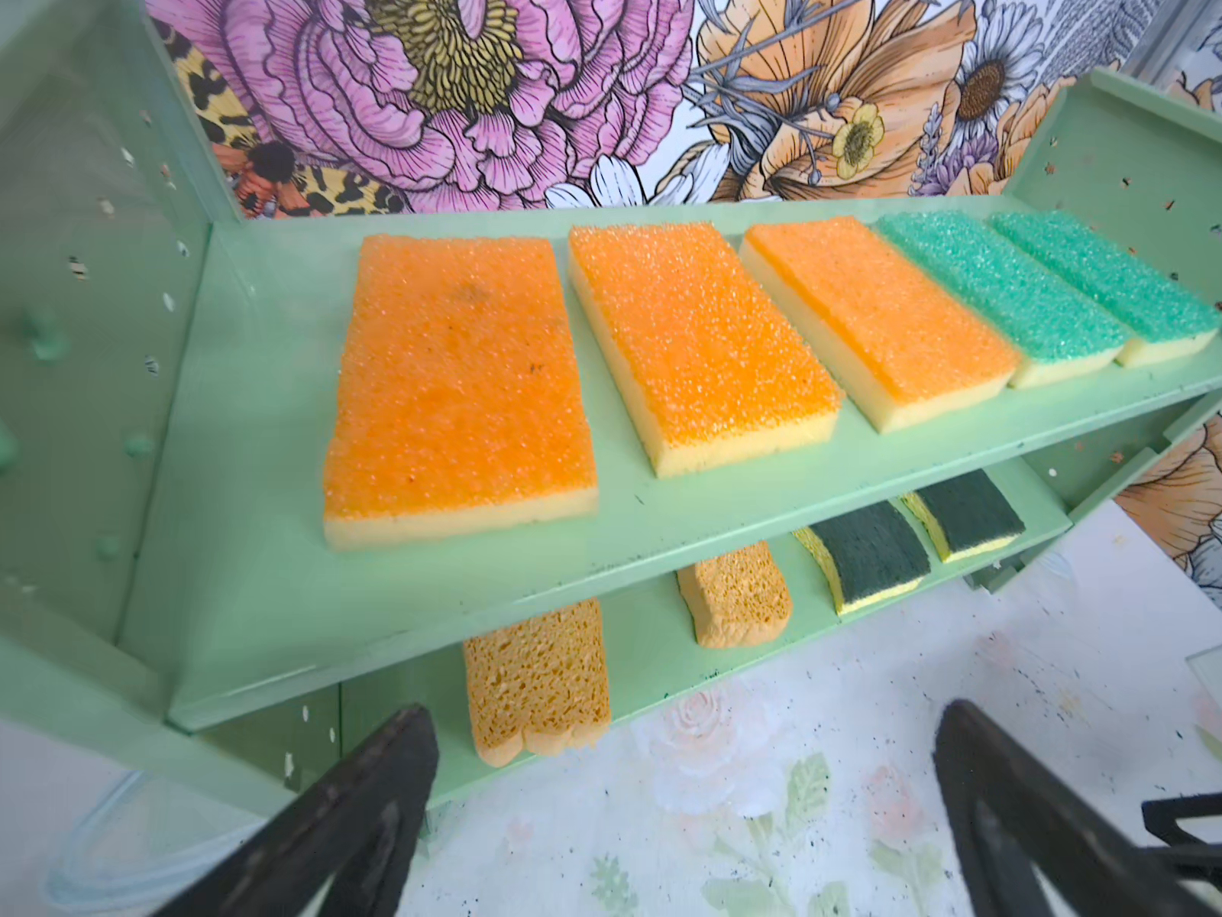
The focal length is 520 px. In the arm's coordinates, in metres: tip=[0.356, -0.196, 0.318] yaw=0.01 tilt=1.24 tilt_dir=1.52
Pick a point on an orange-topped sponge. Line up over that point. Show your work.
Orange-topped sponge: pixel (460, 447)
Where the gripper would land: (673, 761)
Error right in the image: about -0.060 m
Error up in the image: about 0.070 m
Image right, in the arm's axes = (cos(yaw), sin(yaw)) = (cos(0.01), sin(0.01)) = (1.000, 0.010)
Image up, in the arm's axes = (-sin(yaw), cos(yaw)) = (-0.010, 1.000)
Move = error right * image right + error up * image up = -0.060 * (1.000, 0.010) + 0.070 * (-0.010, 1.000) = (-0.061, 0.069) m
Target = tip + move = (0.356, -0.196) + (-0.061, 0.069) = (0.295, -0.127) m
Distance to move = sqrt((-0.061)^2 + 0.069^2) = 0.092 m
Lined up already (within 0.02 m)? 0.092 >= 0.02, so no
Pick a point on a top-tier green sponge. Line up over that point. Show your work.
Top-tier green sponge: pixel (1173, 322)
Where the gripper would land: (673, 761)
Error right in the image: about 0.252 m
Error up in the image: about 0.188 m
Image right, in the arm's axes = (cos(yaw), sin(yaw)) = (cos(0.01), sin(0.01)) = (1.000, 0.010)
Image up, in the arm's axes = (-sin(yaw), cos(yaw)) = (-0.010, 1.000)
Move = error right * image right + error up * image up = 0.252 * (1.000, 0.010) + 0.188 * (-0.010, 1.000) = (0.250, 0.191) m
Target = tip + move = (0.356, -0.196) + (0.250, 0.191) = (0.606, -0.005) m
Distance to move = sqrt(0.250^2 + 0.191^2) = 0.315 m
Lined up already (within 0.02 m)? 0.315 >= 0.02, so no
